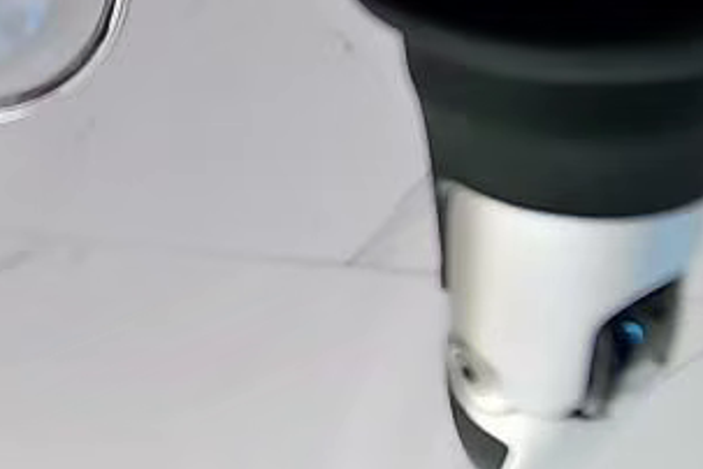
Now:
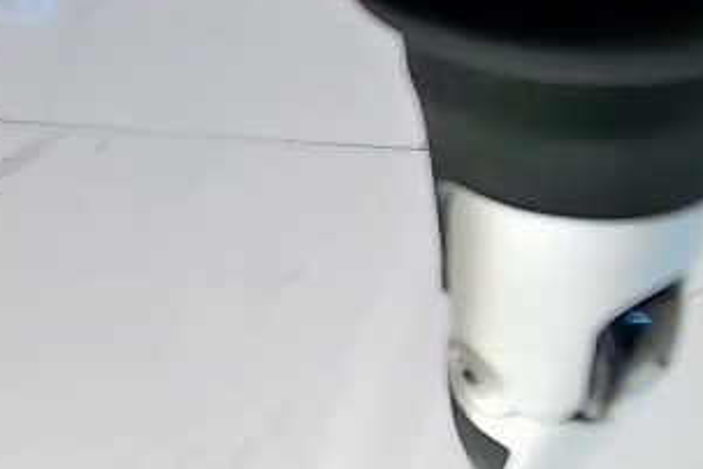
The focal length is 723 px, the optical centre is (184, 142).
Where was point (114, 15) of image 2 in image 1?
[97, 153]
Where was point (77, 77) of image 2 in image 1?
[65, 200]
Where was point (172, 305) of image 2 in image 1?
[137, 389]
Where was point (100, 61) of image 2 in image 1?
[84, 188]
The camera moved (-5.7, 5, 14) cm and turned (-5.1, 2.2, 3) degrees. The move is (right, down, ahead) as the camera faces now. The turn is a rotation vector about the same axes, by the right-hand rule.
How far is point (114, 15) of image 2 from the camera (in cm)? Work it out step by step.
In image 1: (97, 153)
Lens distortion: small
Corrected for the turn = (97, 153) rotated by (5.1, -2.2, -3) degrees = (67, 94)
Disparity in y = 94 - 15 = 79 px
Pixels from centre = 94 - 142 = -48 px
Depth = (focal length * move down - pixels from centre * move ahead) / disparity = (723 * 5 - (-48) * 14) / 79 = (3615 - (-672)) / 79 = 4287 / 79 = 54.3 cm
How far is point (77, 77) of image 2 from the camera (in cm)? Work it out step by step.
In image 1: (65, 200)
Lens distortion: small
Corrected for the turn = (65, 200) rotated by (5.1, -2.2, -3) degrees = (38, 143)
Disparity in y = 143 - 77 = 66 px
Pixels from centre = 143 - 142 = 1 px
Depth = (focal length * move down - pixels from centre * move ahead) / disparity = (723 * 5 - 1 * 14) / 66 = (3615 - 14) / 66 = 3601 / 66 = 54.6 cm
